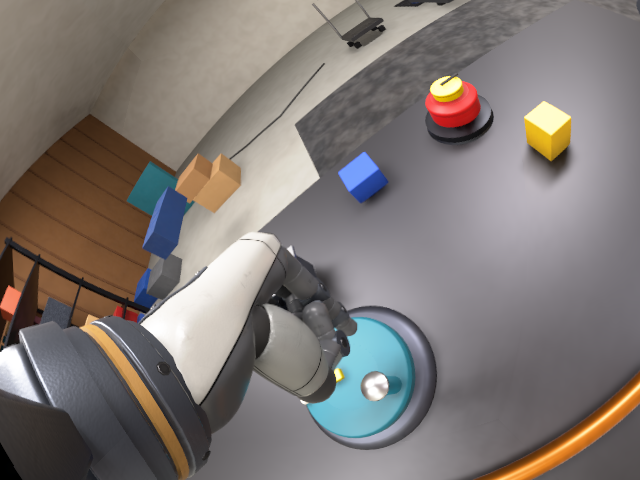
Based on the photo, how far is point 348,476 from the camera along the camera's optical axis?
0.235m

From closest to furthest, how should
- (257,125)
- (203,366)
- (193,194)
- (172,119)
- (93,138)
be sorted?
1. (203,366)
2. (193,194)
3. (257,125)
4. (93,138)
5. (172,119)

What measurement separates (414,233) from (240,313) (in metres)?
0.306

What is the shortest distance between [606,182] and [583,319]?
6.89 inches

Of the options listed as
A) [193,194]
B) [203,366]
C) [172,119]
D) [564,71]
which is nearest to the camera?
[203,366]

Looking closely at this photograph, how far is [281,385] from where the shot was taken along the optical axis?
0.327 feet

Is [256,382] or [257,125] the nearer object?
[256,382]

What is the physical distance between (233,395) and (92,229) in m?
5.857

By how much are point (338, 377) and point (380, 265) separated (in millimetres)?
161

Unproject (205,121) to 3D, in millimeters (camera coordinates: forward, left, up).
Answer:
(6549, 3268, 3382)

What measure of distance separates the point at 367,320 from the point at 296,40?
7.539m

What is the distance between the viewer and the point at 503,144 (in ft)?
0.996

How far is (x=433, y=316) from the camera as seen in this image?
280mm

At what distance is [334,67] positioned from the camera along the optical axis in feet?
10.258

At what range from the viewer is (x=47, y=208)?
10.007 ft

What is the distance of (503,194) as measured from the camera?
0.280 m

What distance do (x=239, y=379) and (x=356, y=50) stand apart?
400.9 centimetres

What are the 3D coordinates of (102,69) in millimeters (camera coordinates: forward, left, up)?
(3764, 5098, 3997)

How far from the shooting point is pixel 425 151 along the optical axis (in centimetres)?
39.4

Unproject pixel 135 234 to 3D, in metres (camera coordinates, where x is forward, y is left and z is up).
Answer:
(4.780, 4.004, 0.119)

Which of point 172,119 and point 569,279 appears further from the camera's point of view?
point 172,119

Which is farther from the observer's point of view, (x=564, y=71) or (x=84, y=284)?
(x=84, y=284)

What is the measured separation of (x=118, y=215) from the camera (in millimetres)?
4614
